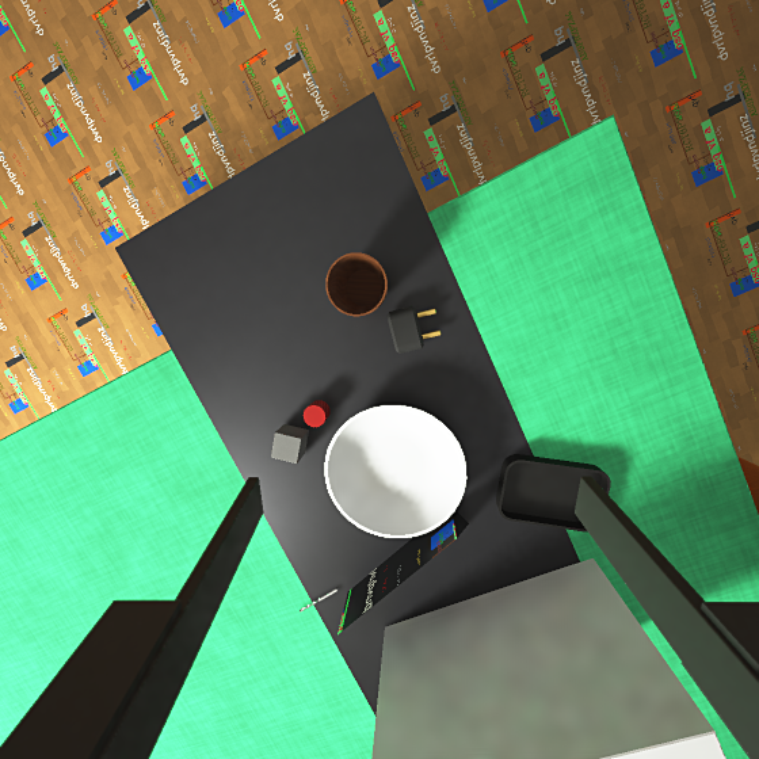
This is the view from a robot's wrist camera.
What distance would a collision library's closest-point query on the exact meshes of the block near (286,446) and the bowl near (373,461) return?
2.5 centimetres.
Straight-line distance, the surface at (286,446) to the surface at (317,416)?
3.9 centimetres.
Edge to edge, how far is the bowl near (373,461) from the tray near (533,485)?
3.8 centimetres.
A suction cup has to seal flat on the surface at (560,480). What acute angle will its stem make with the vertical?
0 deg.
